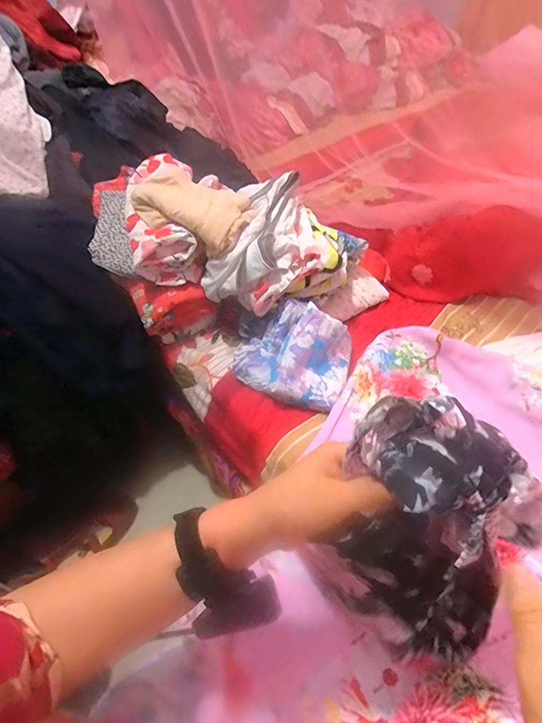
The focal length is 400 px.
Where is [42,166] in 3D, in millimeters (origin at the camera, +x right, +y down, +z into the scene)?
(-411, -350, 728)

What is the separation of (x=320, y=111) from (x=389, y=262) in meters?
1.004

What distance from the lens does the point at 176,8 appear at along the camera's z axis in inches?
40.31

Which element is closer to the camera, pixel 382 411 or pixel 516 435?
pixel 382 411

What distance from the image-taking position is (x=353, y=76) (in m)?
1.459

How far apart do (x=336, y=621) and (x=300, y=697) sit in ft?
0.257

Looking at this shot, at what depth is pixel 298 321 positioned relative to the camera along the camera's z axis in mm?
652

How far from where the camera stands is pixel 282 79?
1.463 meters

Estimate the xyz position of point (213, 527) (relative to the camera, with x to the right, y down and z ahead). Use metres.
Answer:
(-0.044, 0.128, 0.313)

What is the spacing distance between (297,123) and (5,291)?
1177 millimetres

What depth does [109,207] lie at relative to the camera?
2.441ft

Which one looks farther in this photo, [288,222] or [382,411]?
[288,222]

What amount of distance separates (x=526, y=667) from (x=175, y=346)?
0.654 metres

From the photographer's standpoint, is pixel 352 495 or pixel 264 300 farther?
pixel 264 300

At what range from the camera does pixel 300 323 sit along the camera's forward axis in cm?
64.0

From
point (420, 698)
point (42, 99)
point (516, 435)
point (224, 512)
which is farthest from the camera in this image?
point (42, 99)

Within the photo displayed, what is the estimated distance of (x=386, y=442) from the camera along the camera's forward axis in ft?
0.969

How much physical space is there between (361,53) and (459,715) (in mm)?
2041

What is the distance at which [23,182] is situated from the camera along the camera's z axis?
0.689 metres

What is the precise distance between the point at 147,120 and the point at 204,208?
473mm

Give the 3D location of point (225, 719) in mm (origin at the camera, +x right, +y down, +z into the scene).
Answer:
(-42, 329, 373)

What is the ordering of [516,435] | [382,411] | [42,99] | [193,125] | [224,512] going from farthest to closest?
[193,125] → [42,99] → [516,435] → [224,512] → [382,411]

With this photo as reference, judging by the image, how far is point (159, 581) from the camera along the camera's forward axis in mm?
330
